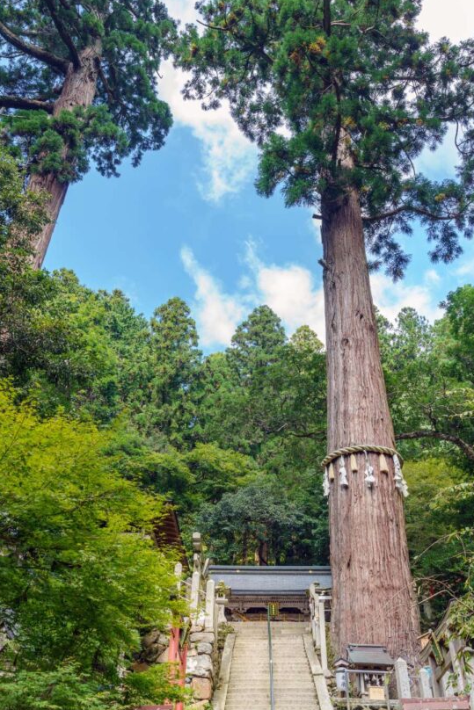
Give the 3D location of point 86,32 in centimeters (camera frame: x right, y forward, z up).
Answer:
(-385, 1445, 828)

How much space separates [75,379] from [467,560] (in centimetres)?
658

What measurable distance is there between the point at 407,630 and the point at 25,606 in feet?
19.2

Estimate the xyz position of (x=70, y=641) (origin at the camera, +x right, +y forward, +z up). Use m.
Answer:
(-1.11, 3.74, -1.92)

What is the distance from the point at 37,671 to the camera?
3451 millimetres

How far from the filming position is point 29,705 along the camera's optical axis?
3.21m

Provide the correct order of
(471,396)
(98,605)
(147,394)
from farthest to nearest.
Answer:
(147,394), (471,396), (98,605)

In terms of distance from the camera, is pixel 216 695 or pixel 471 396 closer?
pixel 471 396

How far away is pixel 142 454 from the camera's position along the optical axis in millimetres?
17670

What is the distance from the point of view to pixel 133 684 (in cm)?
391

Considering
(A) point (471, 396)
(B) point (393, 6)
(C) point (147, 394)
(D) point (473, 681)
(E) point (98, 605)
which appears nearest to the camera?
(E) point (98, 605)

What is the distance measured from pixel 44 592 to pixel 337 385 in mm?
7089

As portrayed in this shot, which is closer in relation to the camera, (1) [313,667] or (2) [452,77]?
(1) [313,667]

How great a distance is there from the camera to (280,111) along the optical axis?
13671 mm

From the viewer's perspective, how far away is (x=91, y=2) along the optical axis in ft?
44.9

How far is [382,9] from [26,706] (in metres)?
12.8

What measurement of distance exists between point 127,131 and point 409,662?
51.8 ft

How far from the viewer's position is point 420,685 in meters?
6.75

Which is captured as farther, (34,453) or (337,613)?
(337,613)

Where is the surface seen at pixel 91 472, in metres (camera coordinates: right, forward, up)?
(-1.05, 4.05, -0.85)

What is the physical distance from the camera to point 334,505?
8946 mm

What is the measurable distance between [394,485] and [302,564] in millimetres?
10115

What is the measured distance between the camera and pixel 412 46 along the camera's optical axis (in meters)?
12.4
